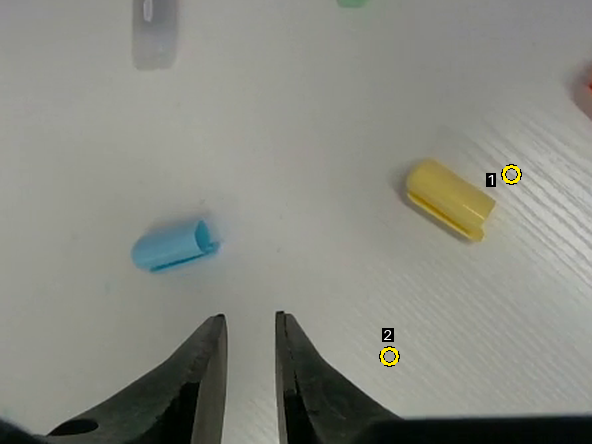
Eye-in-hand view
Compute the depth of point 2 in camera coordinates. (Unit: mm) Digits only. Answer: 264
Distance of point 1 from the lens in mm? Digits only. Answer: 255
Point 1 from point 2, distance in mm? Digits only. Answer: 106
